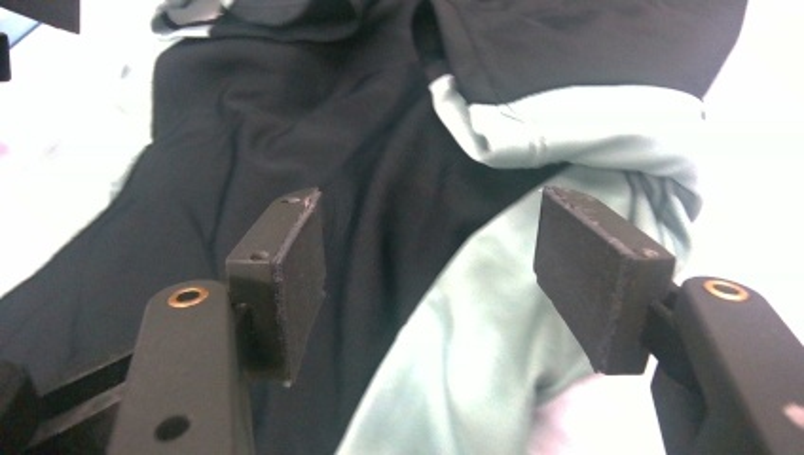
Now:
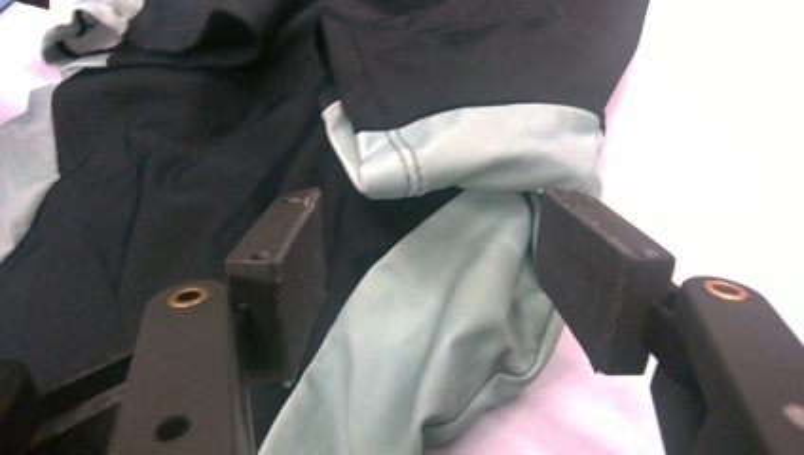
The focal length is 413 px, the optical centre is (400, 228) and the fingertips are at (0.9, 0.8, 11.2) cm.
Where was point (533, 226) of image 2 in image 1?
[634, 204]
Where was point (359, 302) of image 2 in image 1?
[459, 269]
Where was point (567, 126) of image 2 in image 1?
[672, 108]
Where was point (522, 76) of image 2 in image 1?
[628, 58]
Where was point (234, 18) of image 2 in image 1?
out of view
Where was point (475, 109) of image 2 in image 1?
[584, 87]
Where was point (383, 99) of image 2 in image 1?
[495, 75]
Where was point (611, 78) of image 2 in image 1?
[713, 64]
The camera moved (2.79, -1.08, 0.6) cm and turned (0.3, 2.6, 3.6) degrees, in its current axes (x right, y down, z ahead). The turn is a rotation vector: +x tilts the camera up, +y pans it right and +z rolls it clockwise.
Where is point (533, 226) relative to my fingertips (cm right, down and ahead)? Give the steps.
Same point in image 1: (634, 204)
Lens distortion: small
Corrected for the turn = (634, 204) rotated by (-0.3, -2.6, -3.6) degrees = (608, 193)
Disparity in x = 608 - 533 = 75 px
Pixels from centre = 608 - 400 = 208 px
Depth = (focal length * move right - pixels from centre * move ahead) / disparity = (413 * 2.79 - 208 * 0.6) / 75 = (1152.27 - 124.8) / 75 = 1027.47 / 75 = 13.7 cm
Right of the camera = (x - centre x) * depth / focal length = (533 - 400) * 13.7 / 413 = 4.4 cm
Down from the camera = (y - centre y) * depth / focal length = (226 - 228) * 13.7 / 413 = -0.1 cm
Offset = (right, down, depth) - fingertips = (4.4, -0.1, 13.7) - (0.9, 0.8, 11.2) = (3.5, -0.9, 2.5) cm
Between the fingers? no
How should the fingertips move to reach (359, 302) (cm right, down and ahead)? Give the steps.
Same point in image 1: (459, 269)
Lens distortion: small
Corrected for the turn = (459, 269) rotated by (-0.3, -2.6, -3.6) degrees = (443, 268)
Disparity in x = 443 - 359 = 84 px
Pixels from centre = 443 - 400 = 43 px
Depth = (focal length * move right - pixels from centre * move ahead) / disparity = (413 * 2.79 - 43 * 0.6) / 84 = (1152.27 - 25.8) / 84 = 1126.47 / 84 = 13.4 cm
Right of the camera = (x - centre x) * depth / focal length = (359 - 400) * 13.4 / 413 = -1.3 cm
Down from the camera = (y - centre y) * depth / focal length = (302 - 228) * 13.4 / 413 = 2.4 cm
Offset = (right, down, depth) - fingertips = (-1.3, 2.4, 13.4) - (0.9, 0.8, 11.2) = (-2.2, 1.6, 2.2) cm
Between the fingers? no
